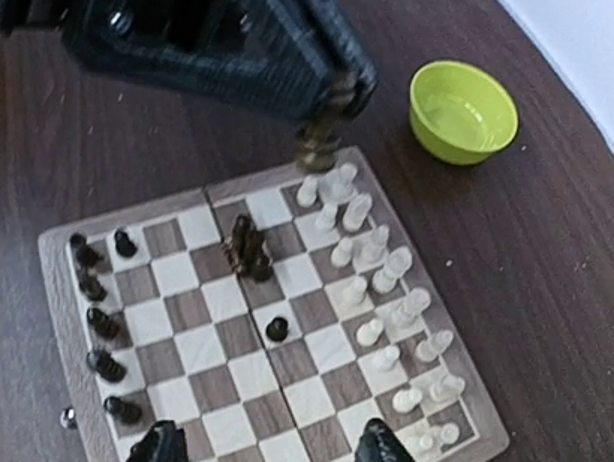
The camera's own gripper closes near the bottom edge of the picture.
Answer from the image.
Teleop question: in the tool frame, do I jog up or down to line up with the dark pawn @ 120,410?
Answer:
In the gripper frame, pointing straight at the dark pawn @ 120,410 requires the gripper to move down.
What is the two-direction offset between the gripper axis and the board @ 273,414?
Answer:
The sideways and vertical offset from the gripper's axis to the board @ 273,414 is 0.005 metres to the right and 0.193 metres down.
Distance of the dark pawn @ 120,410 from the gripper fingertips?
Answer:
The separation between the fingertips and the dark pawn @ 120,410 measures 0.253 metres.
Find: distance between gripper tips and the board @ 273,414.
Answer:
The gap from the gripper tips to the board is around 0.253 metres.
